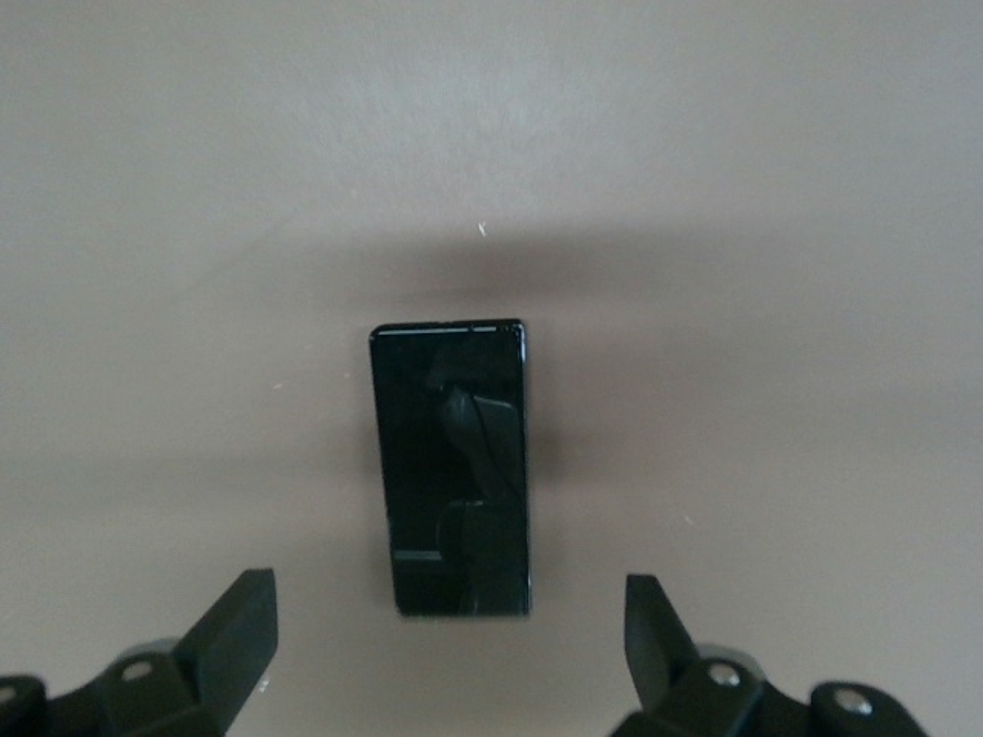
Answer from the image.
**Question:** Determine whether the phone is narrower than 3 centimeters.
**Answer:** No

